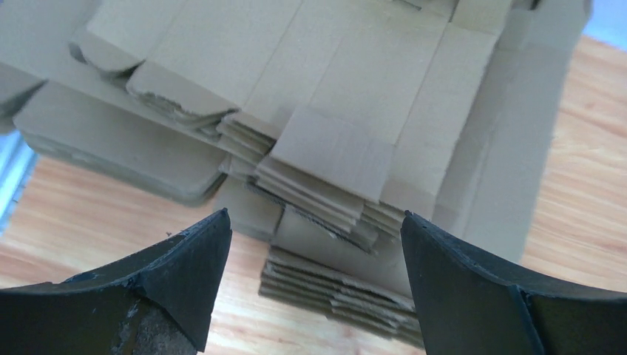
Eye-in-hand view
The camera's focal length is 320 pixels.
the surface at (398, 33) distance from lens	315 millimetres
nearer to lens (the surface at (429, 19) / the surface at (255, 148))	the surface at (255, 148)
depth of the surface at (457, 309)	91 millimetres
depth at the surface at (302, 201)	258 millimetres
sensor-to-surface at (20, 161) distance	291 millimetres
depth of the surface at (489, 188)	332 millimetres
